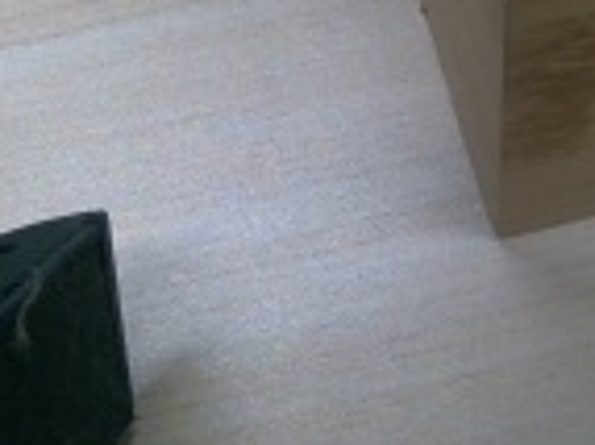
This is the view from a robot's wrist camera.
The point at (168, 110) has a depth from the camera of 0.12 metres.
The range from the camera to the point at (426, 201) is 0.11 metres.
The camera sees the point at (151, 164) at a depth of 0.12 metres.
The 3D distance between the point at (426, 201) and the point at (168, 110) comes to 0.04 metres.
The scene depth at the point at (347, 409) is 0.10 metres.
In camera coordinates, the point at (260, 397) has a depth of 0.10 metres.
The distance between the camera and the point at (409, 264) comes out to 0.10 metres.
